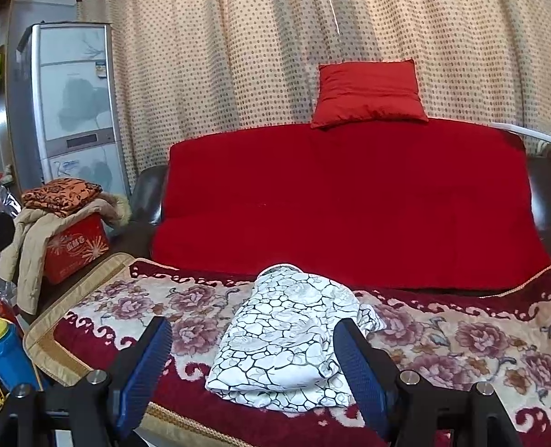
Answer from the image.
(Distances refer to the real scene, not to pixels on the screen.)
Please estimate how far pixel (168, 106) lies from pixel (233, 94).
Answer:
around 14 in
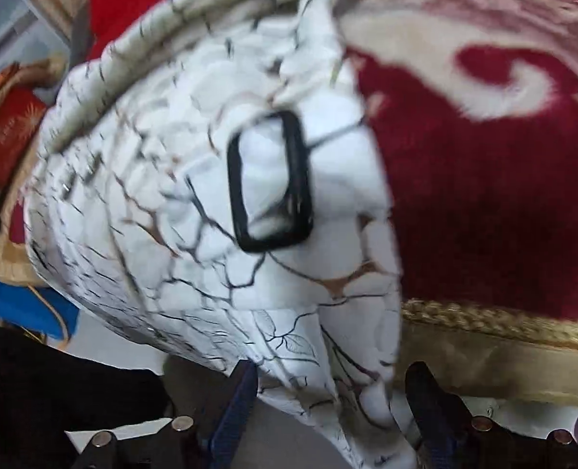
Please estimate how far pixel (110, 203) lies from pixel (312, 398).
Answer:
around 5 in
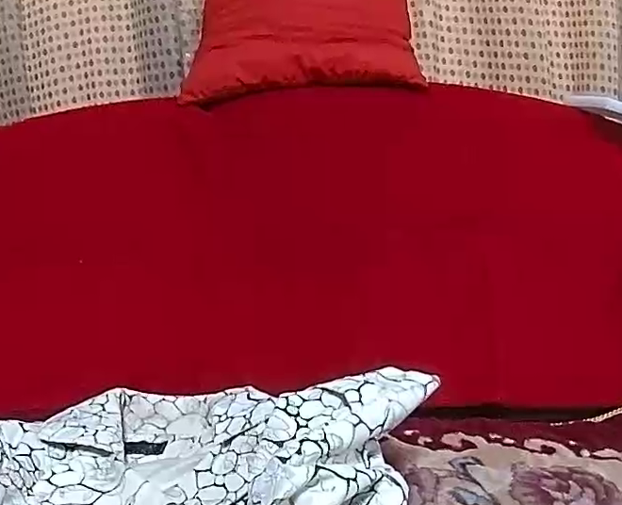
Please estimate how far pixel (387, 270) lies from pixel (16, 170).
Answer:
around 26 in
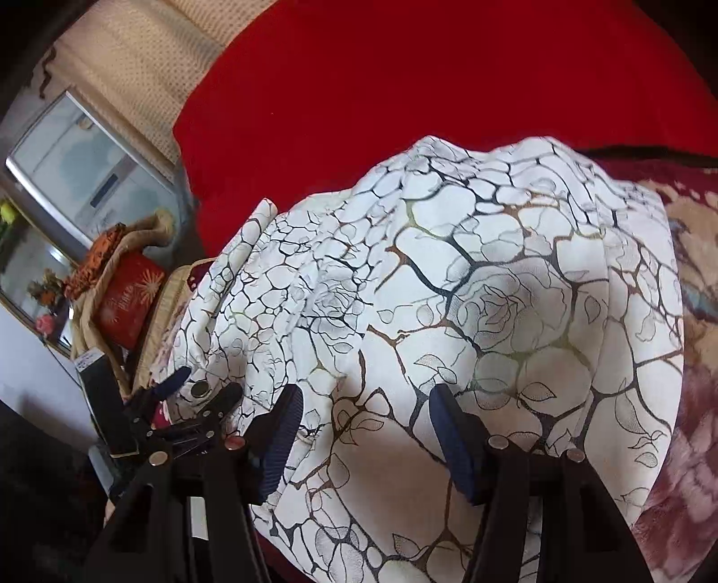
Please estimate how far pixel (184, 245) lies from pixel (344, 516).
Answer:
around 40 in
